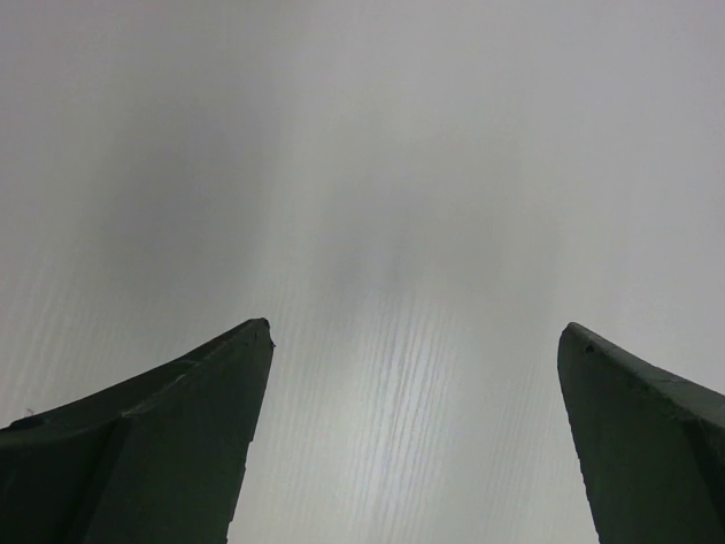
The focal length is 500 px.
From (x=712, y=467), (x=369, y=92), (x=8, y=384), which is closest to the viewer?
(x=712, y=467)

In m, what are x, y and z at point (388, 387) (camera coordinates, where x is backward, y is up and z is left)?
(-0.302, -0.070, -0.017)

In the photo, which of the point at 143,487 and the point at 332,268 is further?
the point at 332,268

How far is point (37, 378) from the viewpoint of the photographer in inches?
9.96

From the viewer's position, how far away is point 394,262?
0.998 ft

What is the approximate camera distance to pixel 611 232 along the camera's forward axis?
1.154ft

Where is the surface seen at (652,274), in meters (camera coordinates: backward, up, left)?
(-0.363, -0.002, -0.224)

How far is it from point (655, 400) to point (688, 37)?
0.423m

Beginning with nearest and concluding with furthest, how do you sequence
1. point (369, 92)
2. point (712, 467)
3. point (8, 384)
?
point (712, 467) < point (8, 384) < point (369, 92)

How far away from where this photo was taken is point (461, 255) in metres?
0.317

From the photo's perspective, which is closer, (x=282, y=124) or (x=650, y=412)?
(x=650, y=412)

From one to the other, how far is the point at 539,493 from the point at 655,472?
28.4 centimetres

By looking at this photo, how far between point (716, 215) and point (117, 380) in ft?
1.465

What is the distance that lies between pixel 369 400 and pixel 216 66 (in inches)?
8.18

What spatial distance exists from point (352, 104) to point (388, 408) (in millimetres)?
185

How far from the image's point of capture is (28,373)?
25.2 centimetres

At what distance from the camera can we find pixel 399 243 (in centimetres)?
30.5

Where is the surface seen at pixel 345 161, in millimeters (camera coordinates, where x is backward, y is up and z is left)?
(-297, 65, 9)

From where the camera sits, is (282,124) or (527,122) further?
(527,122)

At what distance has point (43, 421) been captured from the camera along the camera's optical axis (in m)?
0.083

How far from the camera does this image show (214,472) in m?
0.113

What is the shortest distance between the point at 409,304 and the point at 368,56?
0.501 ft

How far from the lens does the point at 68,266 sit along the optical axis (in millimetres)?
257
